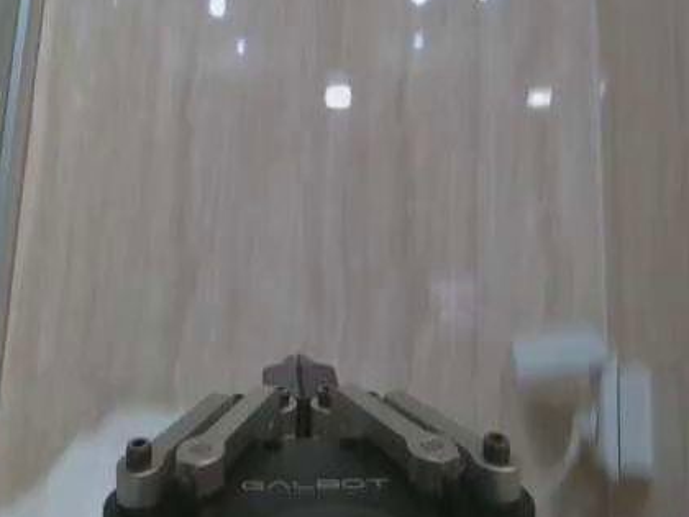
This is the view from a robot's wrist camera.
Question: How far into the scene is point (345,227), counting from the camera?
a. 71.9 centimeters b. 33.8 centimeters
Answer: a

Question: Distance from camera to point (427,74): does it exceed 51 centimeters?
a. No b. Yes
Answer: b

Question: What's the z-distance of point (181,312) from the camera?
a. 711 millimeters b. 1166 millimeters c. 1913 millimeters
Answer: a

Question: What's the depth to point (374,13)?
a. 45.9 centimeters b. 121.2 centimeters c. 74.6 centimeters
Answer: c

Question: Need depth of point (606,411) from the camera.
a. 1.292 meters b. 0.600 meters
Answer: b

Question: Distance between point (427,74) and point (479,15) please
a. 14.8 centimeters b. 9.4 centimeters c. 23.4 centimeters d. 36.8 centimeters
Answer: b

